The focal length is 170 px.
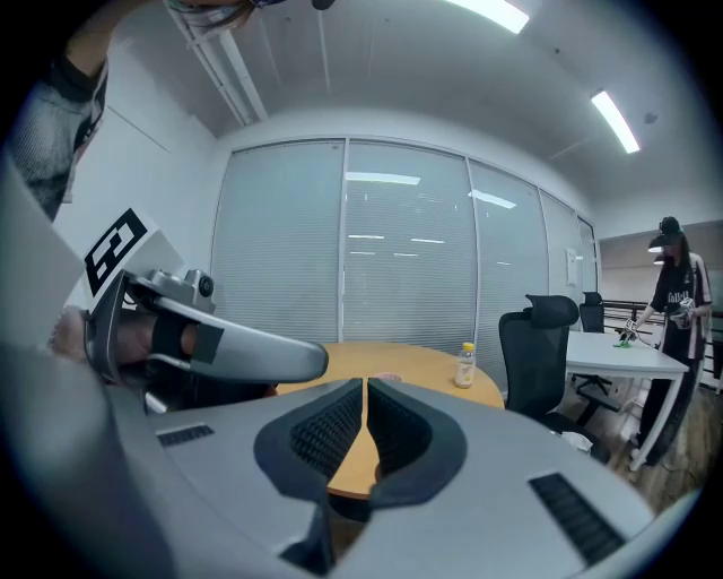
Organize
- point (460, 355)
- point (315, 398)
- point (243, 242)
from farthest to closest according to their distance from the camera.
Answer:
point (243, 242) → point (460, 355) → point (315, 398)

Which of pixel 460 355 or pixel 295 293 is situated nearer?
pixel 460 355

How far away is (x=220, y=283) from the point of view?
1105mm

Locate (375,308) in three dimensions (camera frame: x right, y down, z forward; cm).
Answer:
(9.1, 10.2, 120.3)

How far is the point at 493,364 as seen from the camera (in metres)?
1.267

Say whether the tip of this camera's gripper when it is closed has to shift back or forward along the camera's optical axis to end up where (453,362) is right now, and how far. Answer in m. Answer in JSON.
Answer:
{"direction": "forward", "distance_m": 0.662}

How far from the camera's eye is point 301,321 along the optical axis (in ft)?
3.819

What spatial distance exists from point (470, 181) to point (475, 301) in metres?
1.039

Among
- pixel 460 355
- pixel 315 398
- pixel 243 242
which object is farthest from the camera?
pixel 243 242

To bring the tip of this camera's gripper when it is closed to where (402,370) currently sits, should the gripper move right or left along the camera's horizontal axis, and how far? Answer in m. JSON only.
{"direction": "right", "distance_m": 0.186}

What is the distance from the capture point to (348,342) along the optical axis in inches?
44.17

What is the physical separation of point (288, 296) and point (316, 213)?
2.079 feet

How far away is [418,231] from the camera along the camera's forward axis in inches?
46.71

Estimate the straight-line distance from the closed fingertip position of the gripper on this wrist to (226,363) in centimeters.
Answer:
7.4

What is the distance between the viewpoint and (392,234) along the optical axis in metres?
1.180

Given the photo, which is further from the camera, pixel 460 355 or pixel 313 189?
pixel 313 189

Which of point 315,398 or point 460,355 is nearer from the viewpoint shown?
point 315,398

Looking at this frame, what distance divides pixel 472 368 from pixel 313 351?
0.660 metres

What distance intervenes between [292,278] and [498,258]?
1.679 m

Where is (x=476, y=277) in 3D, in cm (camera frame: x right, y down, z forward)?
(91.2, -13.1, 122.2)

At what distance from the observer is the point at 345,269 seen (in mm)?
1177

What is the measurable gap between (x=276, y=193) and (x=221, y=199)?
516 millimetres

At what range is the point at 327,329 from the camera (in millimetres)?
1179

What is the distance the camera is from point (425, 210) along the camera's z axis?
3.873 feet

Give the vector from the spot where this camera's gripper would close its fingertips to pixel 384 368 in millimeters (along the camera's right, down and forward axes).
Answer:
(108, 290, 641)

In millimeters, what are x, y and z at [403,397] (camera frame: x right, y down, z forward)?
(21, 54, 80)

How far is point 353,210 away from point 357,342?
3.039 feet
